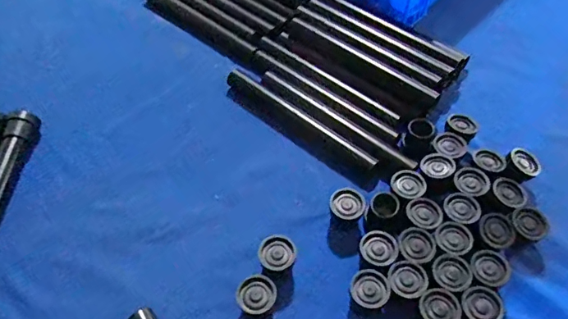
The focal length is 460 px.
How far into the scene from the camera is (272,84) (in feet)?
1.895

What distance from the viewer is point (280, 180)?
1.699 ft

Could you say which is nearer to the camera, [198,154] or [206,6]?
[198,154]

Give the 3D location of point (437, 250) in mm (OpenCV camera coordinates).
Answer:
(145, 86, 432)

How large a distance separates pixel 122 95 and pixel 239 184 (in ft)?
0.664

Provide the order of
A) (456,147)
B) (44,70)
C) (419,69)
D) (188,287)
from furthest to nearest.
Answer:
1. (44,70)
2. (419,69)
3. (456,147)
4. (188,287)

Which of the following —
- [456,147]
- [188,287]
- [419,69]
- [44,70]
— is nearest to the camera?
[188,287]

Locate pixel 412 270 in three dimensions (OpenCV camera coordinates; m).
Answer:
(0.118, 0.101, 0.421)

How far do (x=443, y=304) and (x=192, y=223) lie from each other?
26.1cm

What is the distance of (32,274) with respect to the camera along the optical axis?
1.499 feet

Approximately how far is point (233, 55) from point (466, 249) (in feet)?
1.235

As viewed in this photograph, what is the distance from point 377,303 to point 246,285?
117mm

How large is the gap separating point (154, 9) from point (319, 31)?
10.27 inches

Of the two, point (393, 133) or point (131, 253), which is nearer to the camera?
point (131, 253)

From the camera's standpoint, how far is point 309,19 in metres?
0.627

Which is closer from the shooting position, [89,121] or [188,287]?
[188,287]

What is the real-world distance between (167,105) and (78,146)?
114 mm

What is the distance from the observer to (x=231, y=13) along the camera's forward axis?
25.88 inches

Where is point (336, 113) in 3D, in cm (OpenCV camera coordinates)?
(6.2, -5.5, 55.0)

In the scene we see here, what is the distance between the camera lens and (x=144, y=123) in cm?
56.7

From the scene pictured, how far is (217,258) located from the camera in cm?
46.9

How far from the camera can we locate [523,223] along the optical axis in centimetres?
44.7

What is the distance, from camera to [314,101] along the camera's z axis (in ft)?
1.843
